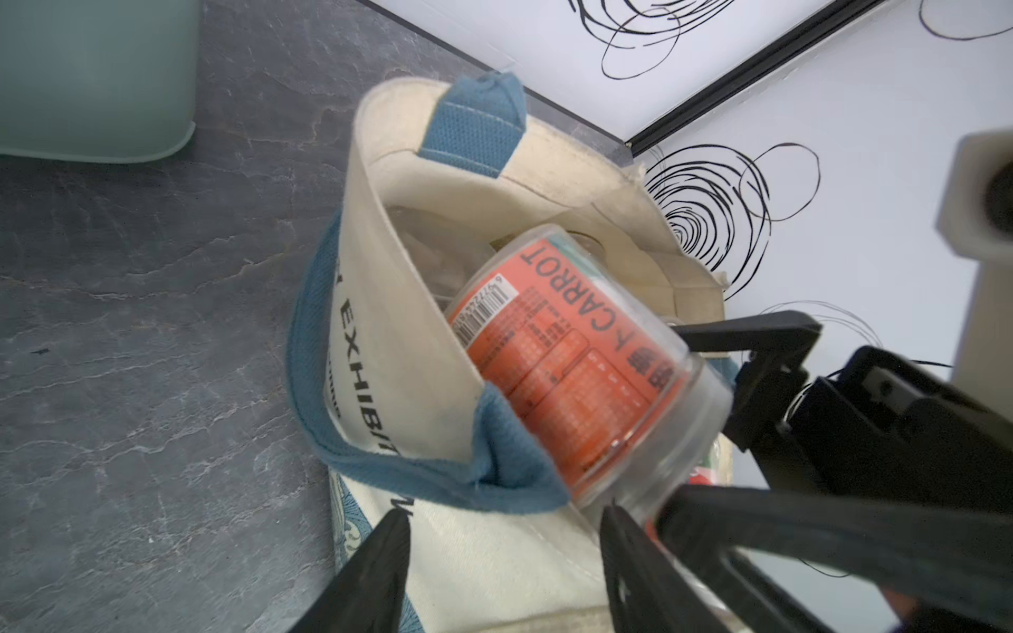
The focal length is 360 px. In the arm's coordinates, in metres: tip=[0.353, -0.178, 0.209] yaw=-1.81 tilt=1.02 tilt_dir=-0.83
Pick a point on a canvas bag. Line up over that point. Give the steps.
Canvas bag: at (395, 361)
Spot straight below the gripper: (502, 521)
Offset right in the picture: about -0.022 m
Offset up in the picture: about 0.042 m
Picture right, in the arm's axes = (cos(yaw), sin(yaw)) = (cos(-1.81), sin(-1.81)) = (-0.237, -0.972)
Picture up, in the arm's axes = (-sin(yaw), cos(yaw)) = (0.972, -0.237)
Move = offset right * picture right + offset up * picture up = -0.022 * (-0.237, -0.972) + 0.042 * (0.972, -0.237) = (0.046, 0.011) m
Target = tip + move = (0.353, -0.178) + (0.046, 0.011) = (0.399, -0.167) m
Distance to move = sqrt(0.046^2 + 0.011^2) = 0.047 m
Already lined up (within 0.02 m)? 0.047 >= 0.02, so no
